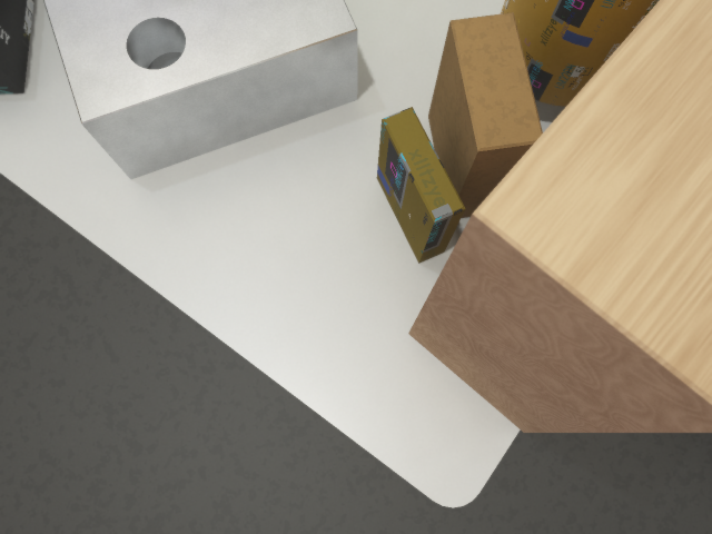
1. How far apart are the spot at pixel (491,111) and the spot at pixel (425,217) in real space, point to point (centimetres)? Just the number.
4.3
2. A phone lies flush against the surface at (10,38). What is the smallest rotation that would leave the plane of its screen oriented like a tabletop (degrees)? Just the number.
90
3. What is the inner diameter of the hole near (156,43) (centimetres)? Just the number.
2.3
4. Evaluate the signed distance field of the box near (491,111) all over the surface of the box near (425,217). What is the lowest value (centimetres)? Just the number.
0.8
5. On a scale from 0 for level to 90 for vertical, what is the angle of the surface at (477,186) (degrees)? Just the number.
90
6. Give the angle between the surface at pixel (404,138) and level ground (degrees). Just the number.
0
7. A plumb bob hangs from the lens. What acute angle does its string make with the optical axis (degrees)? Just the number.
15
